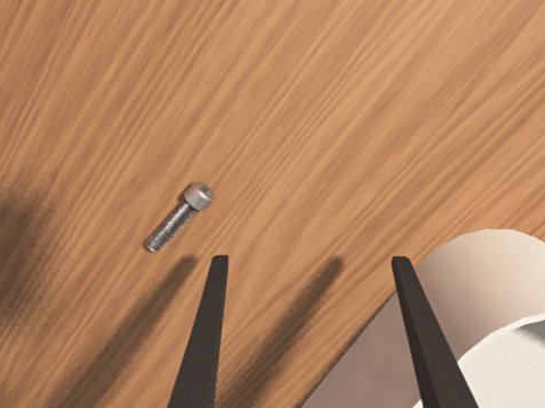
**Depth of the bolt at (182,213) from the viewer (centimetres)? Digits only.**
15.7

**Camera distance of the spot at pixel (50,345) (centimetres)? Digits only.**
19.1

**In this photo, does the spot at pixel (5,111) lie less than 30 centimeters from the point the shot was taken from? Yes or no?**
Yes

**Quick one: depth of the spot at pixel (48,337) (centimetres)? Digits only.**
18.9

